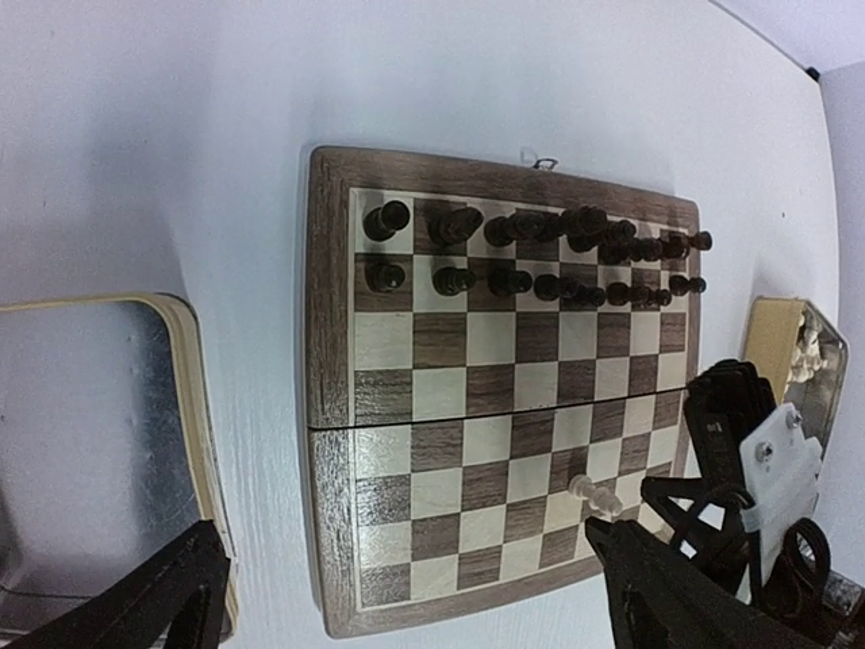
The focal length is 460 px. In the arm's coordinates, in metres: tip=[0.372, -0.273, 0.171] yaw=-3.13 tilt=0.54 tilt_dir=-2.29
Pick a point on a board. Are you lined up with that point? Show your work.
Board: pixel (457, 411)
Going straight down, the gripper lands at: (315, 411)
Offset right in the picture ≈ 0.077 m
Offset up in the picture ≈ -0.006 m
Picture right, in the arm's axes = (cos(yaw), sin(yaw)) = (cos(-3.13), sin(-3.13)) = (-1.000, -0.012)
Picture up, in the arm's axes = (-sin(yaw), cos(yaw)) = (0.012, -1.000)
Move = offset right × picture right + offset up × picture up = 0.077 × (-1.000, -0.012) + (-0.006) × (0.012, -1.000) = (-0.077, 0.005) m
New position = tip + move = (0.372, -0.273) + (-0.077, 0.005) = (0.295, -0.268) m
Length of the move = √((-0.077)² + 0.005²) = 0.077 m
Lined up (within 0.02 m)? 0.077 ≥ 0.02, so no
